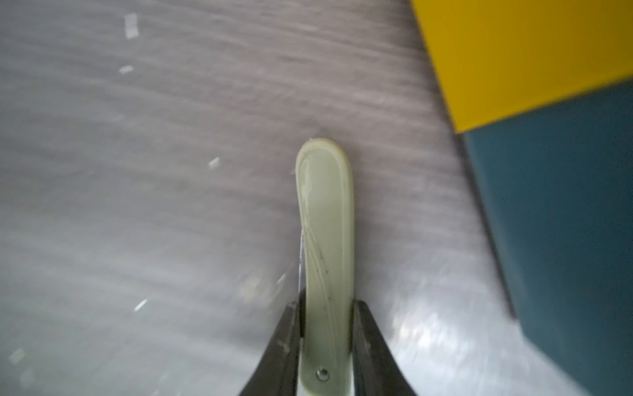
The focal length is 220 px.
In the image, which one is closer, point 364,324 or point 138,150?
point 364,324

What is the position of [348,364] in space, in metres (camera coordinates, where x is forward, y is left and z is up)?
(0.086, -0.010, -0.063)

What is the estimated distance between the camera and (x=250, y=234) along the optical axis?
0.100 metres

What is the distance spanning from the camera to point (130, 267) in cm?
10.2

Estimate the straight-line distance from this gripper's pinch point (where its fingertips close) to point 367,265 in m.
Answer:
0.028

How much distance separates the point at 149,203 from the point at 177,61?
60mm

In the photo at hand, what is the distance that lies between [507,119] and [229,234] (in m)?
0.110

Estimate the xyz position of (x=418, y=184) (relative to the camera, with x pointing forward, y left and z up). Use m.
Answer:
(0.097, -0.042, 0.003)

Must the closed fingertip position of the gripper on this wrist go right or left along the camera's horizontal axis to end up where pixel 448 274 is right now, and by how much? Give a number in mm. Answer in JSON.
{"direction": "right", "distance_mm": 56}

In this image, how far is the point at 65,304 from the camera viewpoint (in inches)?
4.06

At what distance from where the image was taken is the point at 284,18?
95mm

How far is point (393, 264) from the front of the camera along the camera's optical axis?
0.324 feet

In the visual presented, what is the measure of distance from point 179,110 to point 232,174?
0.115 feet

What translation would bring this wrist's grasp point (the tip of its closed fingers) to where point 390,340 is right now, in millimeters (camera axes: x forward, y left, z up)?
(5, -31, -13)

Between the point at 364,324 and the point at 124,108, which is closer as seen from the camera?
the point at 364,324

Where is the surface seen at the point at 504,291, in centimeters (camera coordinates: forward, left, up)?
(9.8, -8.1, -4.2)

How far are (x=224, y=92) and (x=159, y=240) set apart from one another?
69 mm

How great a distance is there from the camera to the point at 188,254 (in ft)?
0.331

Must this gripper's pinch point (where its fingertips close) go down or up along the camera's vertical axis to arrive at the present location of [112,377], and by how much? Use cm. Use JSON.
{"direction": "down", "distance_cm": 3.2}

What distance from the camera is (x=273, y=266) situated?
100 mm

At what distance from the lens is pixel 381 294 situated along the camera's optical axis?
0.326ft

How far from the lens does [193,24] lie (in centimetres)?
9.6

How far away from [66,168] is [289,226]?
10.5 centimetres

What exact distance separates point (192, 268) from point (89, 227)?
0.051 m
